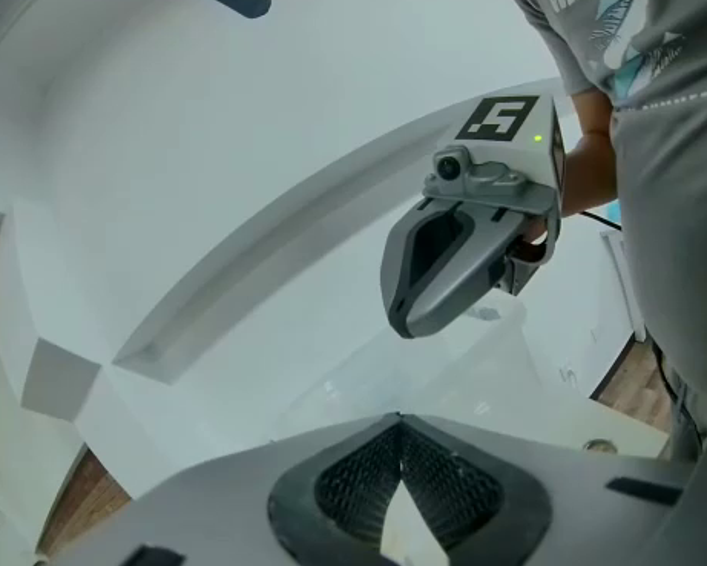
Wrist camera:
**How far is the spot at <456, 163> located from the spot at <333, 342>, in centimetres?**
60.7 centimetres

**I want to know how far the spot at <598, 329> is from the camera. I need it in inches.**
26.5 inches

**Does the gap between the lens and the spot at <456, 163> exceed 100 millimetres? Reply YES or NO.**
YES

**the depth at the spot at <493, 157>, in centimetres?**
13.1 centimetres

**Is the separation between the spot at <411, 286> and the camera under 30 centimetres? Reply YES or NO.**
YES

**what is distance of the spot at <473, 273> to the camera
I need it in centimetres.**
11.6 centimetres

